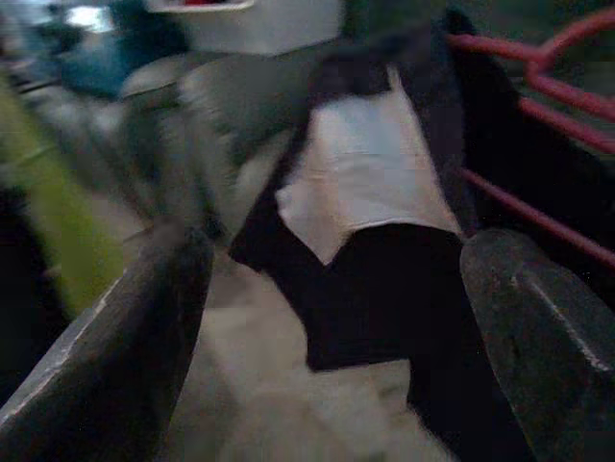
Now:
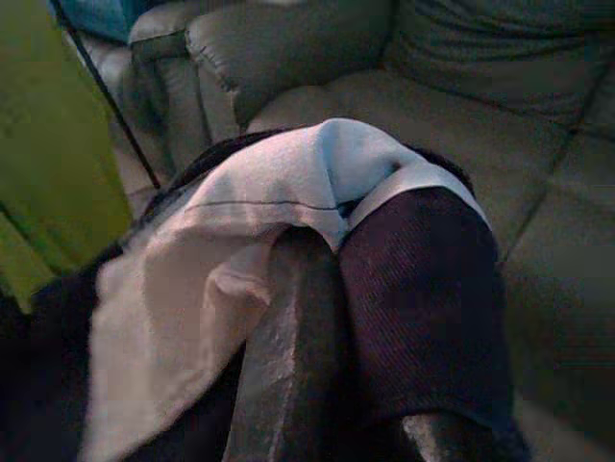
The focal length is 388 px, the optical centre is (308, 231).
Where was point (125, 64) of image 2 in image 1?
[119, 116]
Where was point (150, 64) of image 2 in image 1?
[143, 116]
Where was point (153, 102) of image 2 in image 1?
[147, 150]
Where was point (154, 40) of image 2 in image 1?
[147, 93]
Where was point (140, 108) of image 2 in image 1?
[134, 156]
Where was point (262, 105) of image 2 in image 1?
[254, 149]
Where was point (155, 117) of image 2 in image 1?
[149, 164]
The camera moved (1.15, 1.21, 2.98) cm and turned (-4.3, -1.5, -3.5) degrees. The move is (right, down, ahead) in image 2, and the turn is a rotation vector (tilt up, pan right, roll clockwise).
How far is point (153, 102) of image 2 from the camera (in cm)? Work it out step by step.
Same point in image 1: (147, 150)
Lens distortion: small
With the camera's turn undone = (147, 150) rotated by (4.3, 1.5, 3.5) degrees = (162, 111)
Shift in x = 162 - 153 = 9 px, too small to triangulate
Estimated depth ≈ 96.2 cm
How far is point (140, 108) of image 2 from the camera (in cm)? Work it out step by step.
Same point in image 1: (134, 156)
Lens distortion: small
With the camera's turn undone = (134, 156) rotated by (4.3, 1.5, 3.5) degrees = (149, 116)
Shift in x = 149 - 140 = 9 px, too small to triangulate
Estimated depth ≈ 97.8 cm
